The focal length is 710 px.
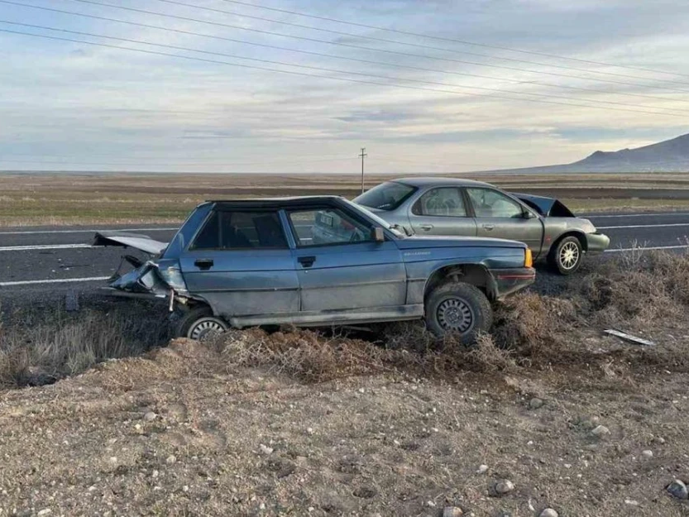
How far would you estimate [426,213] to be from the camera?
1019 centimetres

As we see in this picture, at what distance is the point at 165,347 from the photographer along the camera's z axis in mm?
6012

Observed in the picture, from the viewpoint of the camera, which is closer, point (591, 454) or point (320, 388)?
point (591, 454)

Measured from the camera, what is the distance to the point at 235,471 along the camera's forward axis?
3988mm

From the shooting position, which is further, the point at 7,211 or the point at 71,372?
the point at 7,211

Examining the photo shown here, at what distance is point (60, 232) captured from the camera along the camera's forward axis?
15801 mm

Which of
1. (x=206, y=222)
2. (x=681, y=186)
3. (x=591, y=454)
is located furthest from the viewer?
(x=681, y=186)

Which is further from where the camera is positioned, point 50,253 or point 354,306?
point 50,253

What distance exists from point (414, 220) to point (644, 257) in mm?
3782

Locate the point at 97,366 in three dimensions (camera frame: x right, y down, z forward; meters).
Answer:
(-2.01, 0.87, 5.70)

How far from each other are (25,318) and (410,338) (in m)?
4.27

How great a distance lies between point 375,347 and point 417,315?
52 cm

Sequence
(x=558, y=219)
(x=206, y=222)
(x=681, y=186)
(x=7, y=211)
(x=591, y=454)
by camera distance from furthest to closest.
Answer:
1. (x=681, y=186)
2. (x=7, y=211)
3. (x=558, y=219)
4. (x=206, y=222)
5. (x=591, y=454)

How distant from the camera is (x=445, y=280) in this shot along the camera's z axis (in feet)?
23.0

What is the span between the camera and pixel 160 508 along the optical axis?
3.55m

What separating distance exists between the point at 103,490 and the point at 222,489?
62 centimetres

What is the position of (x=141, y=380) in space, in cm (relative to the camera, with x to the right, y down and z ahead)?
(-157, 95, 543)

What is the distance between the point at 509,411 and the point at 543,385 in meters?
0.78

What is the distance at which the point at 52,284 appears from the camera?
957 cm

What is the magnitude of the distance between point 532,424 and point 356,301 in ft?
7.00

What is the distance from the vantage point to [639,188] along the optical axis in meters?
66.2

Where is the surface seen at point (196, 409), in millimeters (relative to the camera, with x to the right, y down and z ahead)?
(-1025, 1042, 4889)

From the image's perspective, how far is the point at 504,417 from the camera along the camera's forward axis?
5092 millimetres
